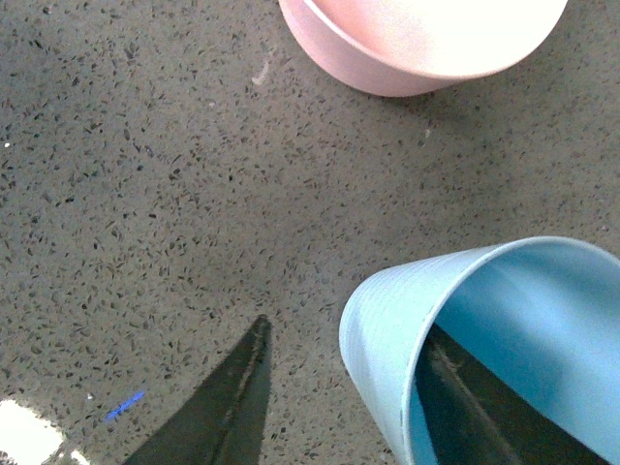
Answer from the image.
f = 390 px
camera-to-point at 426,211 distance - 17.5 cm
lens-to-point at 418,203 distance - 17.4 cm
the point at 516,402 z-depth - 6.7 cm
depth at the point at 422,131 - 17.6 cm
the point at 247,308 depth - 15.4 cm
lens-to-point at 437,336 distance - 8.6 cm
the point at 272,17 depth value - 16.3 cm
